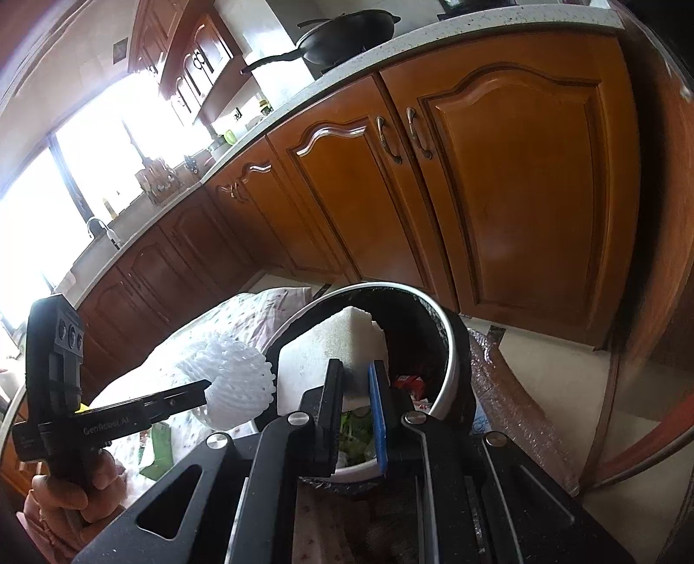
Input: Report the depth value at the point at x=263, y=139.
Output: It's roughly 70 centimetres from the lens.
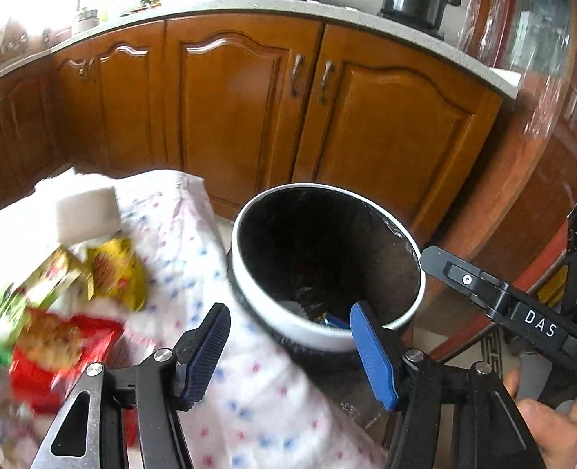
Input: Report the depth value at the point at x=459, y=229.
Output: It's roughly 61 centimetres from the lens.
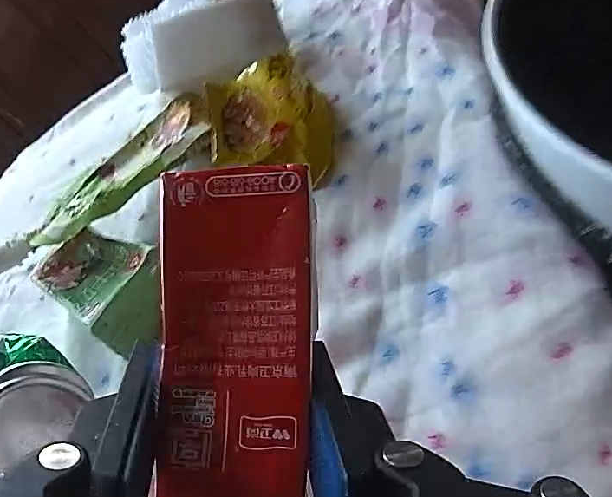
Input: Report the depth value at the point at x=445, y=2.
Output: It's roughly 29 centimetres from the lens.
